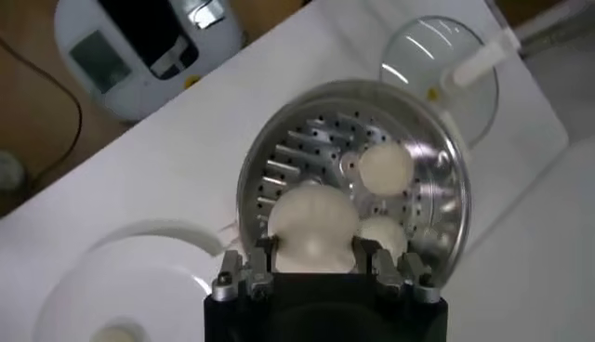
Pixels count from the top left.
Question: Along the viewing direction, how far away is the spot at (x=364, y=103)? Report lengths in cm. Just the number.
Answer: 43.8

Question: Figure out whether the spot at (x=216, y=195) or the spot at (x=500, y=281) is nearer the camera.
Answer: spot at (x=216, y=195)

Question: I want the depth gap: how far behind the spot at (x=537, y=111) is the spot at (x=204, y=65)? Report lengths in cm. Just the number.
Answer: 32.4

